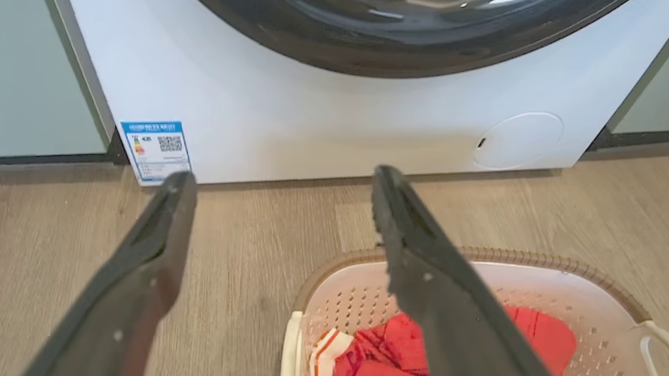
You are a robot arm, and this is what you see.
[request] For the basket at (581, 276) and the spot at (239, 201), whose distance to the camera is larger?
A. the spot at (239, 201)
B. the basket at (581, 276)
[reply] A. the spot at (239, 201)
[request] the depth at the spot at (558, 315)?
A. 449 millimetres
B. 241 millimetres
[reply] A. 449 millimetres
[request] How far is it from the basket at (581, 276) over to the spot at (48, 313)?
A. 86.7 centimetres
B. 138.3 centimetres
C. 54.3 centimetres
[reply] C. 54.3 centimetres
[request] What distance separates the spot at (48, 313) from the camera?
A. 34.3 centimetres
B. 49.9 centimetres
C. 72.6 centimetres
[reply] B. 49.9 centimetres
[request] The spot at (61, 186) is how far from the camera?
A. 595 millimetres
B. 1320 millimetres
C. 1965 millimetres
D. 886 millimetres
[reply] A. 595 millimetres
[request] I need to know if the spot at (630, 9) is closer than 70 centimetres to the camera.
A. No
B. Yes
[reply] B. Yes
